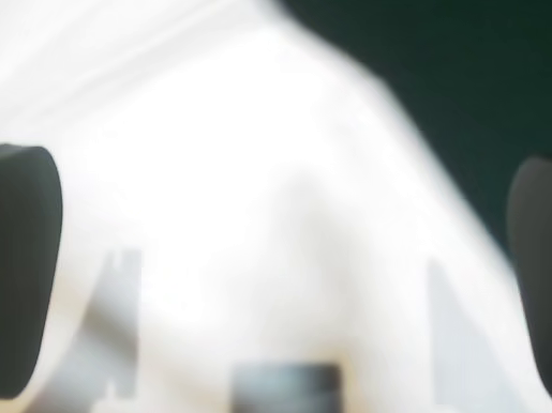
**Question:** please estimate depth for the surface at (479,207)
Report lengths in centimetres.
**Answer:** About 20.2 centimeters

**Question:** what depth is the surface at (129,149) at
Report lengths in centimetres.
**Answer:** About 19.7 centimeters

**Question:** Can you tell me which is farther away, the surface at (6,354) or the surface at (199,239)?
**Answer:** The surface at (199,239)

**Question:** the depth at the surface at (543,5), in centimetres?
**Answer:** About 22.0 centimeters

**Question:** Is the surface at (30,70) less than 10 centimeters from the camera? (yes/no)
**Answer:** No

